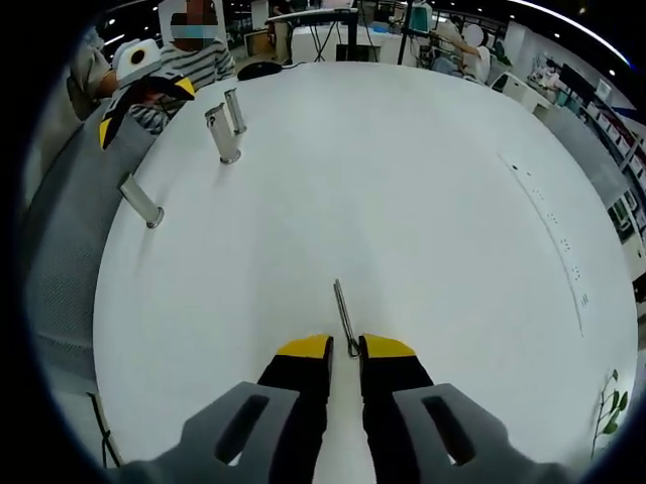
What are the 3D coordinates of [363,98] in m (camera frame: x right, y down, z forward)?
(0.043, -0.235, 0.287)

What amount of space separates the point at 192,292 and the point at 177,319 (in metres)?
0.026

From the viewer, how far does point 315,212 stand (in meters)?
0.170

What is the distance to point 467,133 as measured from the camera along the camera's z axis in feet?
0.839

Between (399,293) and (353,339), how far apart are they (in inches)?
1.71

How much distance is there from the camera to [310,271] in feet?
0.475

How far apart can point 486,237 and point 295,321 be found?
0.176 m

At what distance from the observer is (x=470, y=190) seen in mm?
191

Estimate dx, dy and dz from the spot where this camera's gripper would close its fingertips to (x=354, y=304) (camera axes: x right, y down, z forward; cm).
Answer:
(0.7, -2.2, 0.9)

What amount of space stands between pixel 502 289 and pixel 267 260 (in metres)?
0.192

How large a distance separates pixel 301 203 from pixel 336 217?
0.033m

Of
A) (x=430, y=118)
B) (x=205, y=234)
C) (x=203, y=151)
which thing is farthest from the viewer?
(x=430, y=118)

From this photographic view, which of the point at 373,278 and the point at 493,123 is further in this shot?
the point at 493,123

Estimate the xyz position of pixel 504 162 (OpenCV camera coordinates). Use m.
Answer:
(0.247, -0.119, 0.228)

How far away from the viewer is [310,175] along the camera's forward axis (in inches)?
7.48

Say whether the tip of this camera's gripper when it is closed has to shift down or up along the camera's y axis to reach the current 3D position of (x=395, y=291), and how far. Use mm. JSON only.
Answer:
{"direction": "up", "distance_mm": 28}

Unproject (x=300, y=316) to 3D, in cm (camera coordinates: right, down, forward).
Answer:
(-2.4, 4.7, 13.0)

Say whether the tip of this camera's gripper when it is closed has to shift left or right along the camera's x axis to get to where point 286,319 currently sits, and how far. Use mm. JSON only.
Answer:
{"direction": "left", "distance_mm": 37}

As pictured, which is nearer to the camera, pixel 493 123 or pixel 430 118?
pixel 430 118

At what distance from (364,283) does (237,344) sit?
96 millimetres

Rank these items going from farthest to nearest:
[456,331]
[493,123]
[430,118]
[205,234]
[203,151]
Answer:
1. [493,123]
2. [430,118]
3. [203,151]
4. [205,234]
5. [456,331]

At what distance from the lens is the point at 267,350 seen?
0.118 m

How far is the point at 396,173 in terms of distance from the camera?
0.195m

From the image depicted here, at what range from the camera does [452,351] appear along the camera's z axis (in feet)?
0.385

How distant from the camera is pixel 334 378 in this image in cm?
11.1

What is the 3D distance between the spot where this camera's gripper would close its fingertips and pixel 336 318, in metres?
0.015

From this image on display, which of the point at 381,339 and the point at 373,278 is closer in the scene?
the point at 381,339
